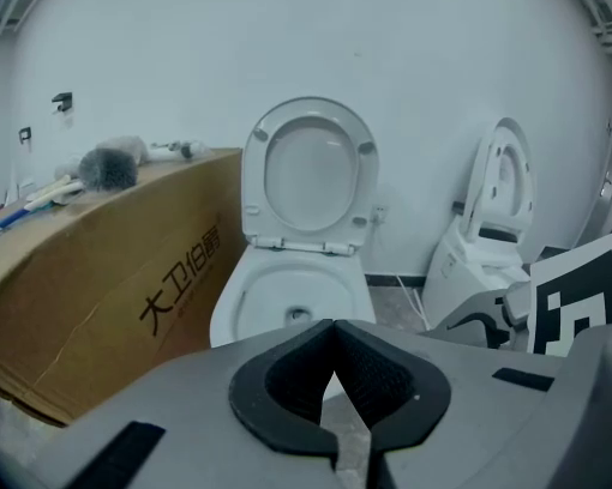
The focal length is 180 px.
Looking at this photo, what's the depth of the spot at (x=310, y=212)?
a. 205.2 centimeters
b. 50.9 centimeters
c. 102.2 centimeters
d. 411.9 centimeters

b.

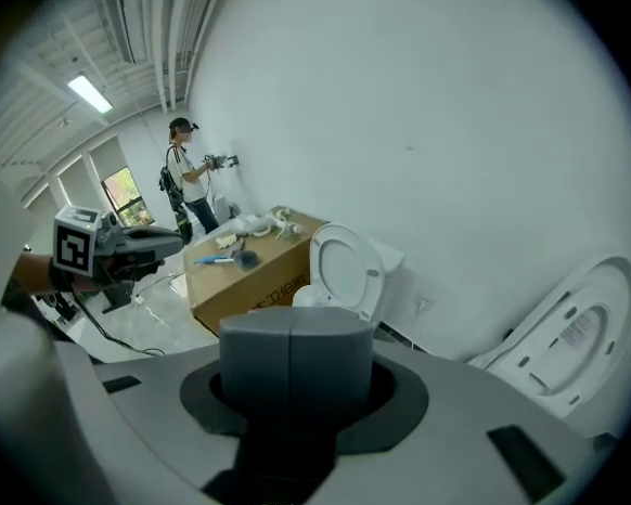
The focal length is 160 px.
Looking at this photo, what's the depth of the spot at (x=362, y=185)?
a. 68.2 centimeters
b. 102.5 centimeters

a.

